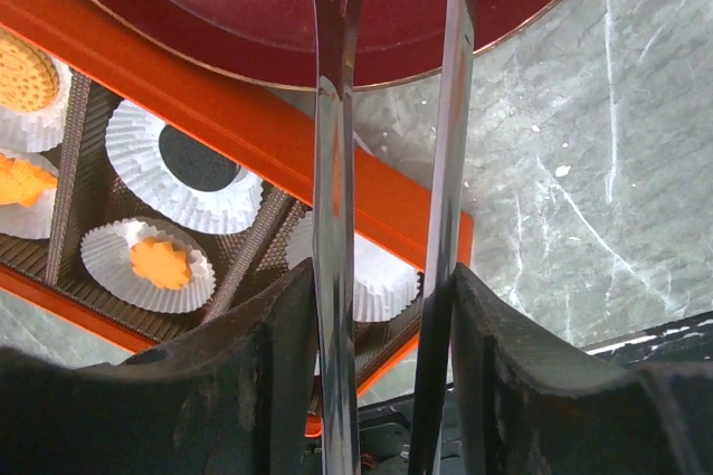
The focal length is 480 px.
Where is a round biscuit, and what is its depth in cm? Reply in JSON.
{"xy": [7, 67], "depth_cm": 26.1}
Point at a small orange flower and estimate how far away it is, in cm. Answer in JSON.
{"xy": [159, 263], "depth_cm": 32.9}
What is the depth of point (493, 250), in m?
0.30
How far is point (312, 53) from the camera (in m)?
0.24
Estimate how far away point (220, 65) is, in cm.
22.7
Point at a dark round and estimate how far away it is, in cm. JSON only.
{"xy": [199, 159], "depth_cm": 27.1}
